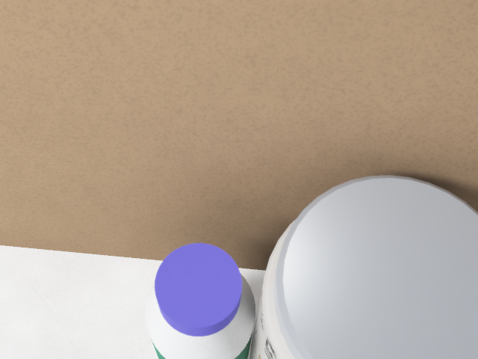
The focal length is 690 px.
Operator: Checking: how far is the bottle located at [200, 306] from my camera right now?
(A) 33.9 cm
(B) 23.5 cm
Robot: (B) 23.5 cm
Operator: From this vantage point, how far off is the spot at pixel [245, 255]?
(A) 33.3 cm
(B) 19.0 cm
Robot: (A) 33.3 cm
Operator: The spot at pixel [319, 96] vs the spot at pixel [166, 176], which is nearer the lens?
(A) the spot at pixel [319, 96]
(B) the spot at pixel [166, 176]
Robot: (A) the spot at pixel [319, 96]
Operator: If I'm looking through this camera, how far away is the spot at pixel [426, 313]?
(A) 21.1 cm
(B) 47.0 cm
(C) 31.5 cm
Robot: (A) 21.1 cm
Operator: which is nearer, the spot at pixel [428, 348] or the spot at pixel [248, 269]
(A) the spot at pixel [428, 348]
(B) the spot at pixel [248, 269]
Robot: (A) the spot at pixel [428, 348]
